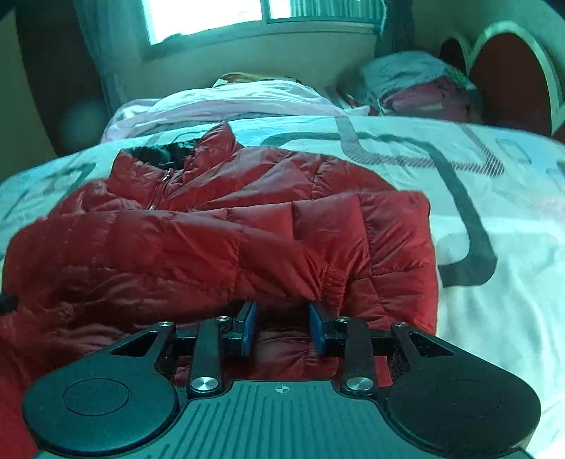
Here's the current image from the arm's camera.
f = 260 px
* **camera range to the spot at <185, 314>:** 13 cm
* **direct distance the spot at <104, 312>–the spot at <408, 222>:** 21 cm
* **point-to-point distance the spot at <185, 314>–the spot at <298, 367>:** 7 cm
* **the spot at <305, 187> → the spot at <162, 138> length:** 31 cm
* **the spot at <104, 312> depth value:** 13 cm
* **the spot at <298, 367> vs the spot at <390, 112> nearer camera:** the spot at <298, 367>
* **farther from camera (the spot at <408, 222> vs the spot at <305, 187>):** the spot at <305, 187>
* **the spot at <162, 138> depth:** 39 cm
